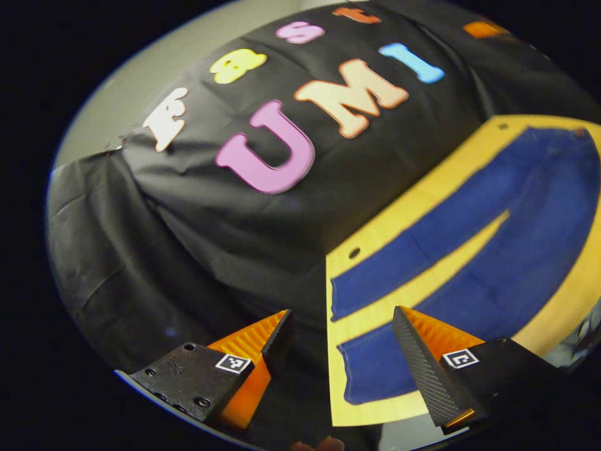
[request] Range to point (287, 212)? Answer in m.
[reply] 0.762
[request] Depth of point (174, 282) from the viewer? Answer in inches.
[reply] 25.2
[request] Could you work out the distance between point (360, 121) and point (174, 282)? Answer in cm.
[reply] 96.9
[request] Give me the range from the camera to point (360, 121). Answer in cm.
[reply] 60.6
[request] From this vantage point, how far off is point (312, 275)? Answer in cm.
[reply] 90.8
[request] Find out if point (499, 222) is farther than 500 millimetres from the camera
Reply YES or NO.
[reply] NO
